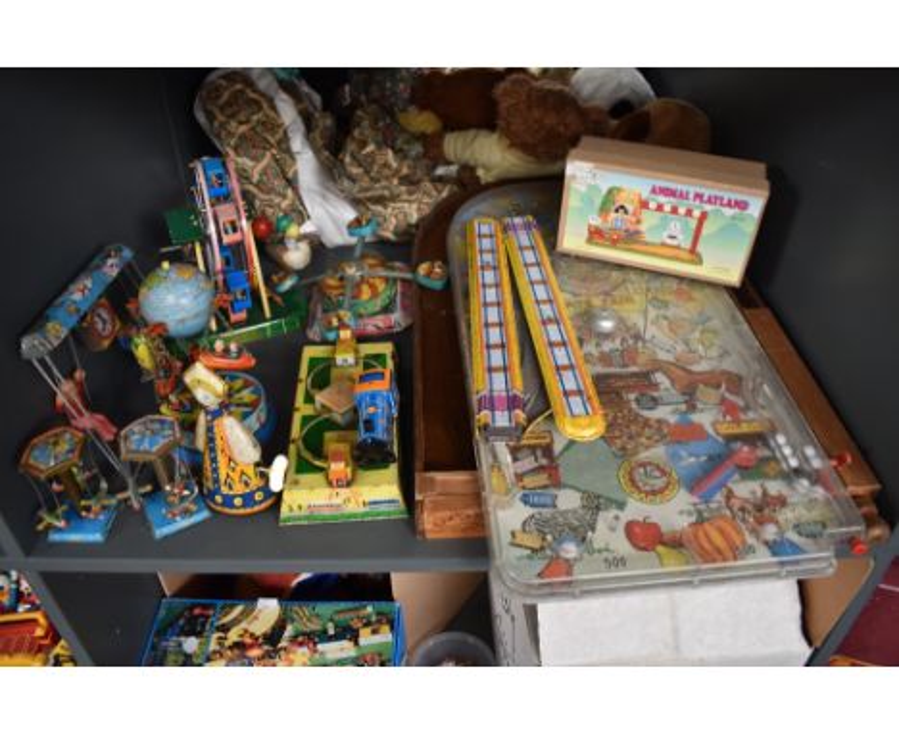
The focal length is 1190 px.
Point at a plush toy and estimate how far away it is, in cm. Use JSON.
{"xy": [521, 131], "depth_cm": 147.1}
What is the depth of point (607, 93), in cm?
155.2
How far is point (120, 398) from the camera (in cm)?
126.5
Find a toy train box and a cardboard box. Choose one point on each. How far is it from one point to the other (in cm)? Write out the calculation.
Toy train box: pixel (275, 635), depth ≈ 133.1 cm
Cardboard box: pixel (661, 208), depth ≈ 126.2 cm
Offset across the image ≈ 62.8 cm
Depth offset = 133.1 - 126.2 = 6.9 cm
Distance = √(offset across the image² + depth offset²) = √(62.8² + 6.9²) = 63.2 cm
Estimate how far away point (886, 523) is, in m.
1.090
